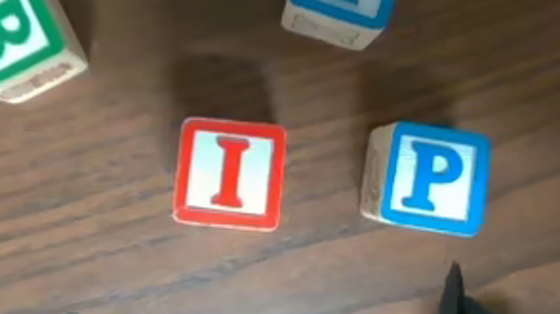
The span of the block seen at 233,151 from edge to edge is 0.03 m.
